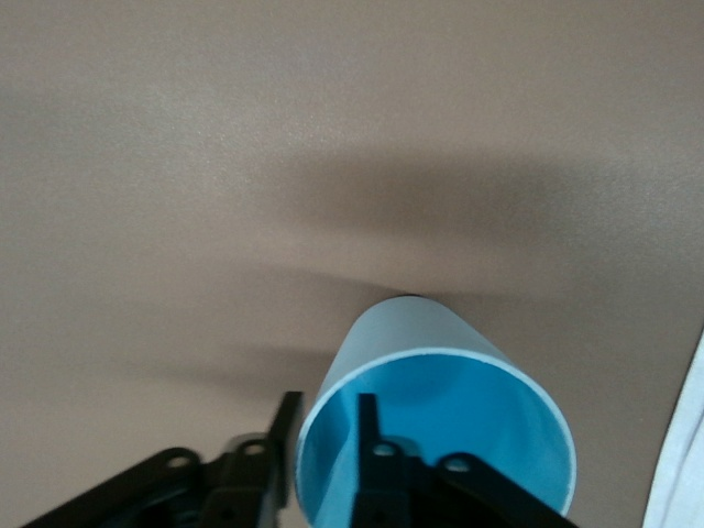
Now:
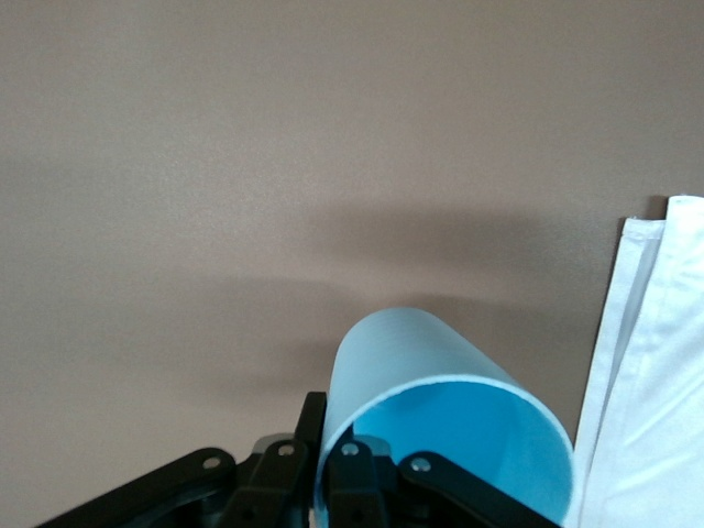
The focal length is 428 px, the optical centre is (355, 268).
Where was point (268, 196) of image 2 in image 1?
[287, 74]
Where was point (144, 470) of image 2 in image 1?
[126, 435]
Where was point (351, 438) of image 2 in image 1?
on the gripper
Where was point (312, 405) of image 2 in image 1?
on the gripper
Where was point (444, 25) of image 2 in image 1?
out of view
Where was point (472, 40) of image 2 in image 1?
out of view
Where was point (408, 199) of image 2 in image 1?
[482, 83]
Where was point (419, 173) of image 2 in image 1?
[501, 45]
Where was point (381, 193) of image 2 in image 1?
[444, 73]
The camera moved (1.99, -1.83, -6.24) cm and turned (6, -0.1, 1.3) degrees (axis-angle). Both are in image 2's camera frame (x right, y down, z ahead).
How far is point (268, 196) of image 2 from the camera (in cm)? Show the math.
In image 1: (287, 74)
Lens distortion: small
Without the rotation = (287, 74) rotated by (-6, 0.1, -1.3) degrees = (287, 127)
Shift in y = 127 - 196 = -69 px
Pixels from centre = 127 - 268 = -141 px
Depth = (focal length * move down - pixels from centre * move ahead) / shift = (428 * (-1.83) - (-141) * (-6.24)) / (-69) = (-783.24 - 879.84) / (-69) = -1663.08 / (-69) = 24.1 cm
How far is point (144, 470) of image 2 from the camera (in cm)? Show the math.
In image 1: (126, 435)
Lens distortion: small
Without the rotation = (126, 435) rotated by (-6, 0.1, -1.3) degrees = (120, 494)
Shift in x = 120 - 144 = -24 px
Pixels from centre = 120 - 355 = -235 px
Depth = (focal length * move right - pixels from centre * move ahead) / shift = (428 * 1.99 - (-235) * (-6.24)) / (-24) = (851.72 - 1466.4) / (-24) = -614.68 / (-24) = 25.6 cm
